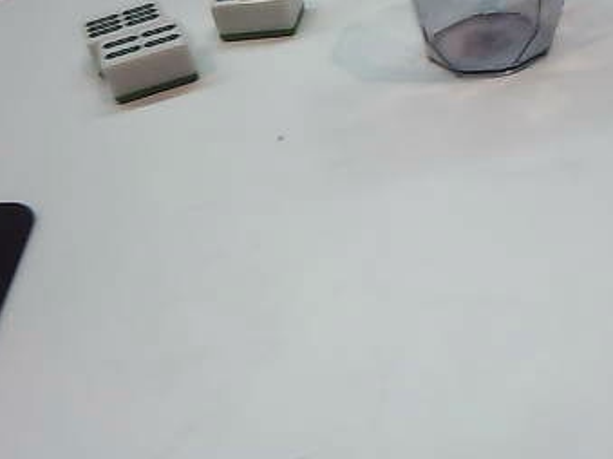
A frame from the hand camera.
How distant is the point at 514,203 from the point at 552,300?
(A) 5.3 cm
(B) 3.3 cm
(A)
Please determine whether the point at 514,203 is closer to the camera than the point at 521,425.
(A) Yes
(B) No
(B)
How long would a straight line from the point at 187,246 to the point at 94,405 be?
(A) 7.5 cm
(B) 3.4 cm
(A)
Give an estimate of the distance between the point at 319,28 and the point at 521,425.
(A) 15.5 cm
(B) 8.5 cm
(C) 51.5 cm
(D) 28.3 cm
(D)
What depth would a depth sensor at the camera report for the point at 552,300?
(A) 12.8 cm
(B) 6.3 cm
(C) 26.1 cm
(C)
